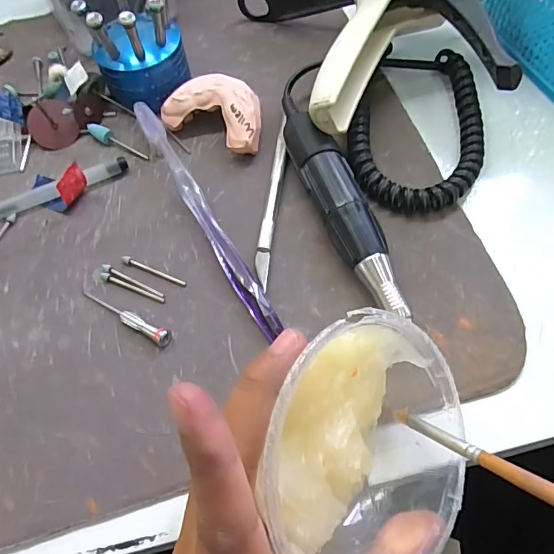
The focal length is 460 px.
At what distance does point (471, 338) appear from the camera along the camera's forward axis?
0.234 meters

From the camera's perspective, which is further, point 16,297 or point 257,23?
point 257,23

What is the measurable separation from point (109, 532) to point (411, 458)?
5.46 inches

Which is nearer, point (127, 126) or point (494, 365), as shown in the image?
point (494, 365)

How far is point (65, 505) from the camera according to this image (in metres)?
0.210

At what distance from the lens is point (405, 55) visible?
1.095 ft

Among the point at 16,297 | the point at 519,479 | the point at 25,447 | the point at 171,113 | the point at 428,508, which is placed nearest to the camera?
the point at 519,479

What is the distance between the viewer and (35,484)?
213mm

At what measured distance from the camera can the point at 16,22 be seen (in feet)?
1.267

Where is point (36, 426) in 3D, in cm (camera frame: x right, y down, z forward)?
(-11.7, 7.3, 22.6)

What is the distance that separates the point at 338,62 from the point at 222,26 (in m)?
0.148

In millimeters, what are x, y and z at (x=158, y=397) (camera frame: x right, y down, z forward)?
(-59, 60, 229)

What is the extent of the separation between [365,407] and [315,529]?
2.00 inches

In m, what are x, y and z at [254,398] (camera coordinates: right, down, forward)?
(-0.007, 0.040, 0.153)

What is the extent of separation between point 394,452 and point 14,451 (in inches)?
7.04

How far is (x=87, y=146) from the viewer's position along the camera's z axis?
31.1 centimetres

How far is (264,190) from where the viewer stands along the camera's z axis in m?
0.282

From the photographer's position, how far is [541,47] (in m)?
0.298

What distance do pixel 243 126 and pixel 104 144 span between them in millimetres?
98

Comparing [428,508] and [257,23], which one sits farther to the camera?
[257,23]

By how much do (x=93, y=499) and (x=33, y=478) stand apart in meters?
0.031

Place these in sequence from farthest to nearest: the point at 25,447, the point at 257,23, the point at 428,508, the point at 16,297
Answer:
the point at 257,23
the point at 16,297
the point at 25,447
the point at 428,508

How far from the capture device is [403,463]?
0.690 ft
